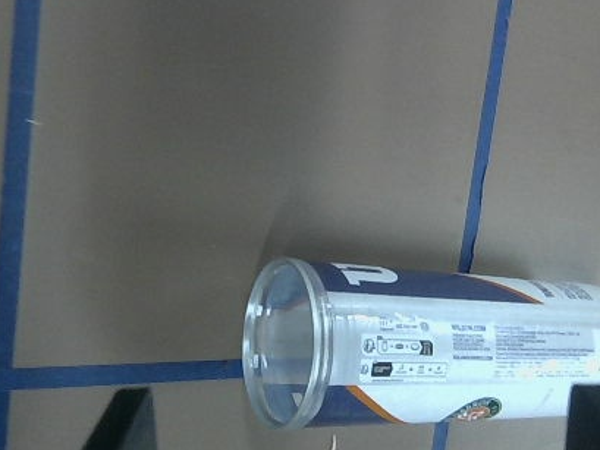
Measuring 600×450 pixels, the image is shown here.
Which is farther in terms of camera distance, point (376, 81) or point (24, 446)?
point (376, 81)

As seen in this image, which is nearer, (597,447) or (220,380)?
(597,447)

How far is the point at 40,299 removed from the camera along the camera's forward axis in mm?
292

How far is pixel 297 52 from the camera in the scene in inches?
12.89

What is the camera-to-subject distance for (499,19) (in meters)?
0.375

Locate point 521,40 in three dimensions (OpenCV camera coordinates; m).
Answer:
(0.124, -0.103, 0.384)

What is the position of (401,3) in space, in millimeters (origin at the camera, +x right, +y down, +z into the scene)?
(51, -112, 348)

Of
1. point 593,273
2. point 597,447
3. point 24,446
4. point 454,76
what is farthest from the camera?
point 593,273

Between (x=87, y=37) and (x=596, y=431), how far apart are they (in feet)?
0.800

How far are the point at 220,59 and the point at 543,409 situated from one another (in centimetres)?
22.8

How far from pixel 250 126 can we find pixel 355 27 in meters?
0.074

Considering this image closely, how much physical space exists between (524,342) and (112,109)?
21.3 centimetres

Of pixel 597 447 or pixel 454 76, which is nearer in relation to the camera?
pixel 597 447

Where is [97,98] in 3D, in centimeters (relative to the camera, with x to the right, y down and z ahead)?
(-8.5, -5.3, 29.1)

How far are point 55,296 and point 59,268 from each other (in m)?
0.012

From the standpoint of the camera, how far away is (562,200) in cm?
41.4

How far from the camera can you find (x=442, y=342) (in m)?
0.297

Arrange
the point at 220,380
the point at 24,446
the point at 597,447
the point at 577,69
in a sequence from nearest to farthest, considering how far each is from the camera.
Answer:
the point at 597,447 < the point at 24,446 < the point at 220,380 < the point at 577,69

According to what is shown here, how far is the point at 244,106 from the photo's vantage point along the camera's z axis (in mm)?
319

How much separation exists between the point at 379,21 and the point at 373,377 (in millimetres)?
176

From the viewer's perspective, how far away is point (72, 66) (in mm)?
286

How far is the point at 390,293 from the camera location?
0.976 ft

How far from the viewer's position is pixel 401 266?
370mm
